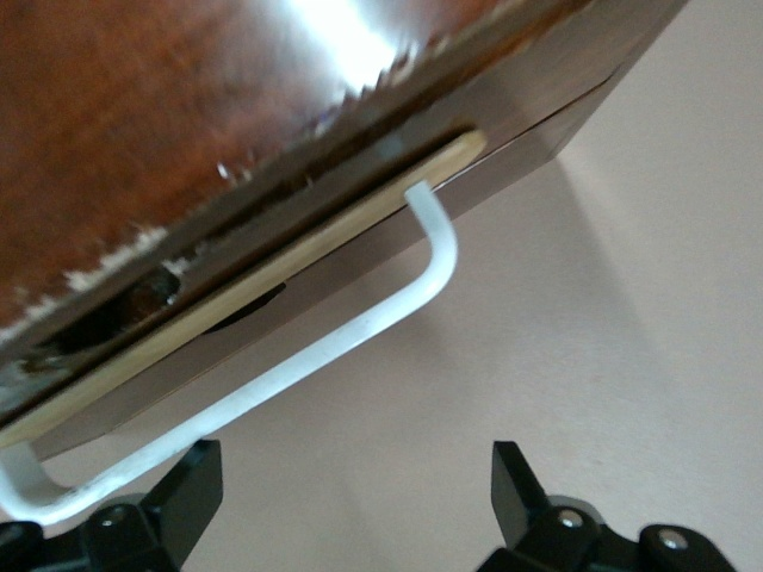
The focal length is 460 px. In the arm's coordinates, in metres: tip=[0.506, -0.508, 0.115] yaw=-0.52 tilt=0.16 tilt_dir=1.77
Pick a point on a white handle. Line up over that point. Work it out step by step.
White handle: pixel (30, 497)
Going straight down, the gripper lands at: (390, 396)
Error right in the picture ≈ -0.098 m
Error up in the picture ≈ -0.001 m
Picture right, in the arm's axes = (cos(yaw), sin(yaw)) = (cos(-0.52), sin(-0.52)) = (0.868, -0.497)
Picture up, in the arm's axes = (-sin(yaw), cos(yaw)) = (0.497, 0.868)
Move = error right × picture right + error up × picture up = -0.098 × (0.868, -0.497) + (-0.001) × (0.497, 0.868) = (-0.086, 0.048) m
Goal = tip + move = (0.506, -0.508) + (-0.086, 0.048) = (0.420, -0.460) m
Distance to move = √((-0.086)² + 0.048²) = 0.098 m
Lined up to begin with (within 0.02 m)? 0.098 ≥ 0.02, so no
